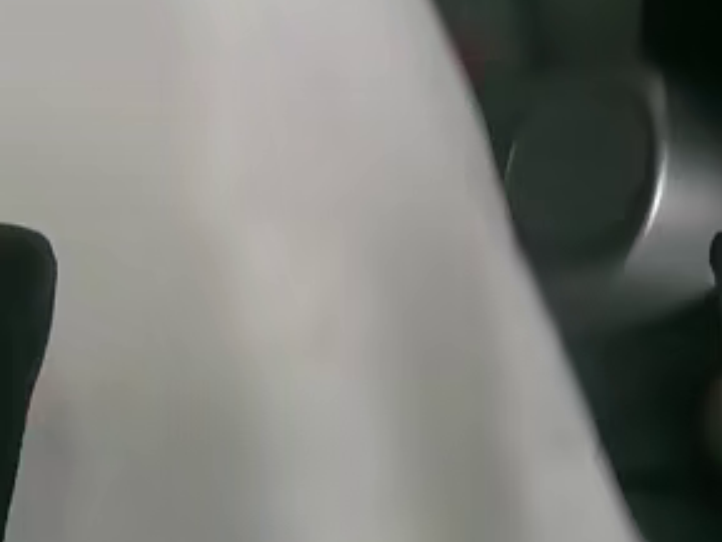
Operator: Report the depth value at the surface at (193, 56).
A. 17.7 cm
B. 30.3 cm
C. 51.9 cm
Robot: A
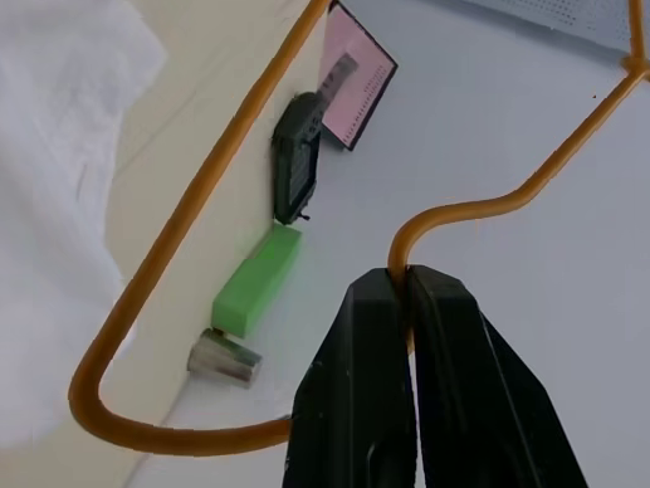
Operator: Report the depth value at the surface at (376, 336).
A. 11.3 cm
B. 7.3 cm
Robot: B
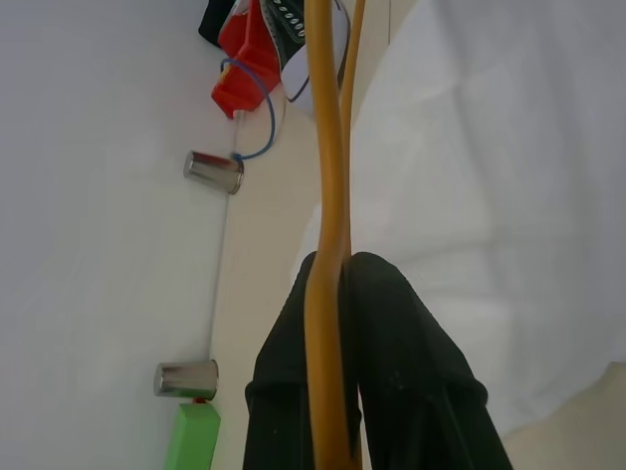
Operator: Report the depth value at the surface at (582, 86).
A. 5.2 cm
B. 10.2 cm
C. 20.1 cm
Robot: C
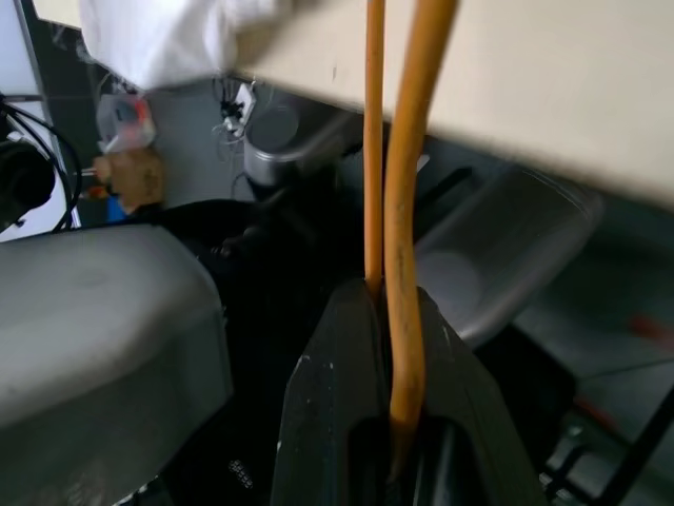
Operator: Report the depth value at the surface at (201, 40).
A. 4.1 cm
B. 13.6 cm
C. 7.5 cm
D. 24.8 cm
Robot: D
